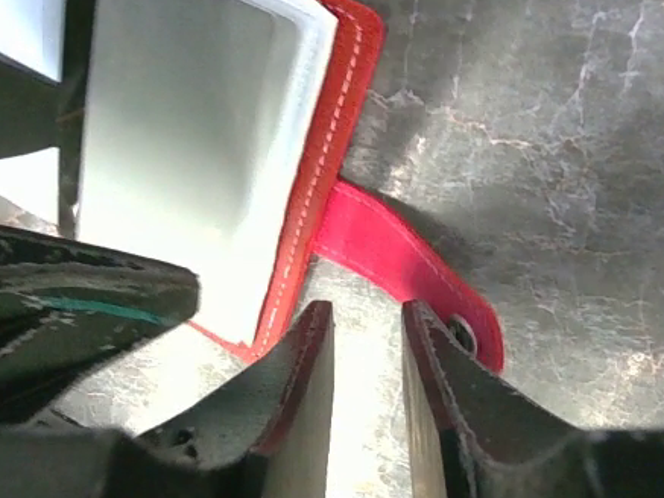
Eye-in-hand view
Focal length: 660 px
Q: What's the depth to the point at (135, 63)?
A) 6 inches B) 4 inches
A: A) 6 inches
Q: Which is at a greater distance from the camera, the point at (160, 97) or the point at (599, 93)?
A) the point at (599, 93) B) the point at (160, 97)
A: B) the point at (160, 97)
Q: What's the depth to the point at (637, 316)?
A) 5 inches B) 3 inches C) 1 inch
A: A) 5 inches
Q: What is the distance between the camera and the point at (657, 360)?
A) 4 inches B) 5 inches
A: B) 5 inches
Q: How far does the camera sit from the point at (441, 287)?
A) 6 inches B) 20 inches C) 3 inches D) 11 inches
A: A) 6 inches
